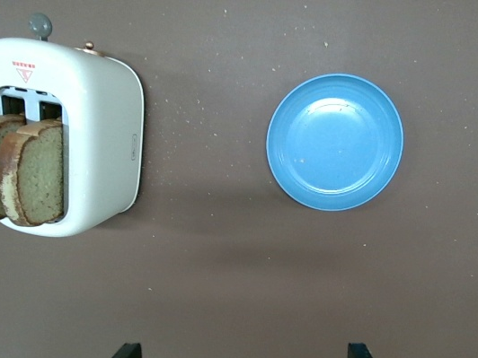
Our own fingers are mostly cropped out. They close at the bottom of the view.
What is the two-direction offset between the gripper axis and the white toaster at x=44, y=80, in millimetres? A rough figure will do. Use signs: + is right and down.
(-227, -191)
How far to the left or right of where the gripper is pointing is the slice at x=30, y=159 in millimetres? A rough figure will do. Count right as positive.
-223
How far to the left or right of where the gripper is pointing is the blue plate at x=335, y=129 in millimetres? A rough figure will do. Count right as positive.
+110
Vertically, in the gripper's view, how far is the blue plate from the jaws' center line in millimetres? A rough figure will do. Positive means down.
-164
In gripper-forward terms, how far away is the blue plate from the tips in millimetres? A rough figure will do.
369
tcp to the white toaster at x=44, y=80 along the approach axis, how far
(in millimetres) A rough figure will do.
218
